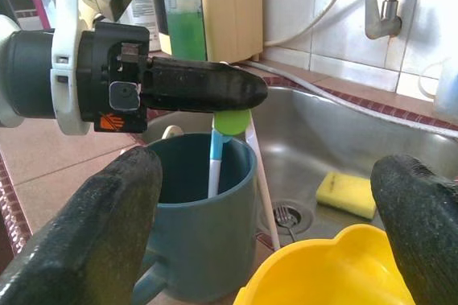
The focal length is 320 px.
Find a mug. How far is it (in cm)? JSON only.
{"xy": [201, 245], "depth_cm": 17.7}
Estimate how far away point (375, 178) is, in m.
0.096
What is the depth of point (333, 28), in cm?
61.4
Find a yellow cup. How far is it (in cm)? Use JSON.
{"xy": [337, 290], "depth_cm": 15.6}
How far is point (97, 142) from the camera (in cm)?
42.9
